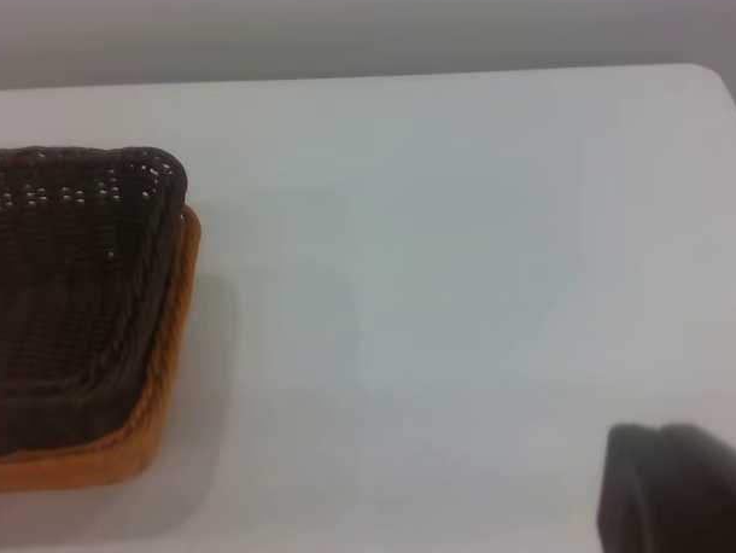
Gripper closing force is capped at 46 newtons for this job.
1. The black basket seen at (x=60, y=285): less than 300 mm from camera? Write 1 for yes and 0 for no.
0
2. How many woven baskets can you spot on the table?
Two
3. Tell me the distance between the camera and the spot at (x=577, y=516).
around 438 mm
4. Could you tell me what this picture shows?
A dark brown woven basket is nested in an orange-brown one at the left of a mostly bare white table, with a dark gripper part at the lower right.
5. How far is the black basket seen at (x=60, y=285) from the spot at (x=577, y=516)?
around 377 mm
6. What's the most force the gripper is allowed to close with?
The gripper may close with at most 46 newtons.
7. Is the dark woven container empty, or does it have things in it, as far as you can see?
It looks empty
